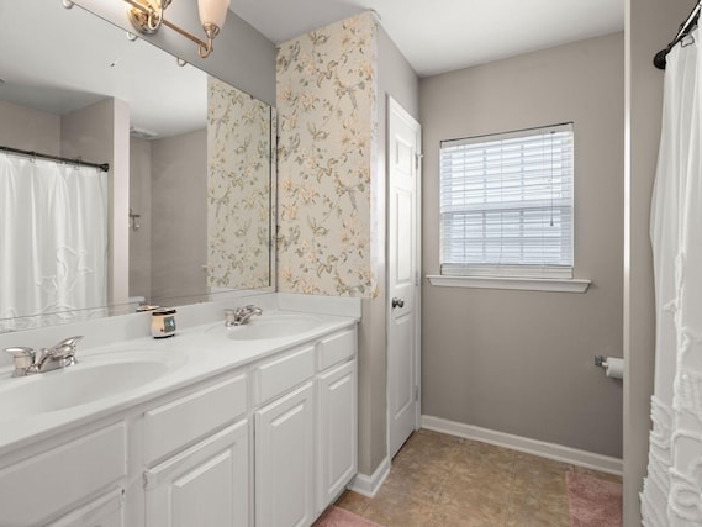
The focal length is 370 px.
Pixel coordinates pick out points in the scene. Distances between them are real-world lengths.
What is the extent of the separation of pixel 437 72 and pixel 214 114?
154 cm

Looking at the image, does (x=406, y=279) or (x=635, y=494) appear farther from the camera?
(x=406, y=279)

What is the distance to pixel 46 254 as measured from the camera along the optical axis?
4.13 feet

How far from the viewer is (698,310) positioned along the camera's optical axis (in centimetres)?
93

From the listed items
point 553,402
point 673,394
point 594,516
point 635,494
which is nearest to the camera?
point 673,394

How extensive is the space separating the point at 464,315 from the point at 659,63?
1632mm

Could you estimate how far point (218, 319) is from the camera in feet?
6.19

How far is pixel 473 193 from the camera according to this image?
8.07ft

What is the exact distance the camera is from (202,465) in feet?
3.62

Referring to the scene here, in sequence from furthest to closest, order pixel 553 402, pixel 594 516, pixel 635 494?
pixel 553 402 > pixel 594 516 > pixel 635 494

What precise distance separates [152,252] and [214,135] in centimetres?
70

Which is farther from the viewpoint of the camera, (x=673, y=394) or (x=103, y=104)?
(x=103, y=104)

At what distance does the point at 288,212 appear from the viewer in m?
2.15

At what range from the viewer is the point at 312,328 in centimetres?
178

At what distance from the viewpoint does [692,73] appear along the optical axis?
3.47ft

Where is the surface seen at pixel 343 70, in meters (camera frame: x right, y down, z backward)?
(-0.04, -1.02, -1.95)

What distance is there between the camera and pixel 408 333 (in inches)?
96.3

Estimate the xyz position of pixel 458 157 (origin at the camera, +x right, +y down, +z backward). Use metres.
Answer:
(0.73, -0.72, -2.50)

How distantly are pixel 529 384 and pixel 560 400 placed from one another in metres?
0.18

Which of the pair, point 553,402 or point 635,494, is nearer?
point 635,494

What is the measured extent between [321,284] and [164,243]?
80cm

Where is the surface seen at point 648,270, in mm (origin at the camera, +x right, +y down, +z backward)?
(1063, 26, -1318)

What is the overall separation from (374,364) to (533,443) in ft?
3.98
